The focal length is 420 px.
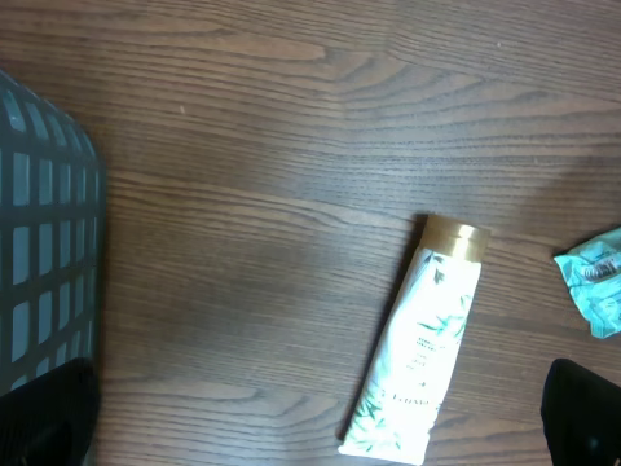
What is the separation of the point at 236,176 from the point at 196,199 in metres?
0.04

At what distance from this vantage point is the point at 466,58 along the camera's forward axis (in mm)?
337

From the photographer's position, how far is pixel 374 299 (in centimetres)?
34.8

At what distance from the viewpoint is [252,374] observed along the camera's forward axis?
34.8 cm

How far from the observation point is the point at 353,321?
0.35 m

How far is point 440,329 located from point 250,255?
158mm

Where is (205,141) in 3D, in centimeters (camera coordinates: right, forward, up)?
(-8.3, 33.3, 7.2)

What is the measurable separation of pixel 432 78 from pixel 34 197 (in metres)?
0.29

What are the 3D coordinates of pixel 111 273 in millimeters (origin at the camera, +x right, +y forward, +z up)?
(-159, 337, -33)

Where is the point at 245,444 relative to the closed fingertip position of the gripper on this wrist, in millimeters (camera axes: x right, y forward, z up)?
(-55, 258, -144)

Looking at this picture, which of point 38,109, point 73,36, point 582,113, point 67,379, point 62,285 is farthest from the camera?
point 582,113

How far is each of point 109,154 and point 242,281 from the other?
14.4 centimetres

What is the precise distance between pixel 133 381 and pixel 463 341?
27.7 centimetres

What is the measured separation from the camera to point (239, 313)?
344mm

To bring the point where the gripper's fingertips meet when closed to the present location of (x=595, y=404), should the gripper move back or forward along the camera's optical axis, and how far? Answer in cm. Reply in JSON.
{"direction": "back", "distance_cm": 2.4}

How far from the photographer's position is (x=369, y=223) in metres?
0.34

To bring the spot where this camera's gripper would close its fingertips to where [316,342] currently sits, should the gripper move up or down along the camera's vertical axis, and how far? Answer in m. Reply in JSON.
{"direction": "down", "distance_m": 0.057}

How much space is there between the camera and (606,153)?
34.8 centimetres

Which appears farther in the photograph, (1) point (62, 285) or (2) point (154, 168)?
(2) point (154, 168)

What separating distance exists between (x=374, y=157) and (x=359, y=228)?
0.06m

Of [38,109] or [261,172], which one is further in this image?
[261,172]

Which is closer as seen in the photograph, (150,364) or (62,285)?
(62,285)

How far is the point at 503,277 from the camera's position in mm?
352

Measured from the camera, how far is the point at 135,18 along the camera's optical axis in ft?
1.06

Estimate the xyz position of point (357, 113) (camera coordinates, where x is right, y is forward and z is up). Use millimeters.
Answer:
(38, 336, 96)

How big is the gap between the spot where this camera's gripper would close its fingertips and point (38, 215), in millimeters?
187

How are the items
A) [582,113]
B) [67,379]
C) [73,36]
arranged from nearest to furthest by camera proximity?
1. [67,379]
2. [73,36]
3. [582,113]
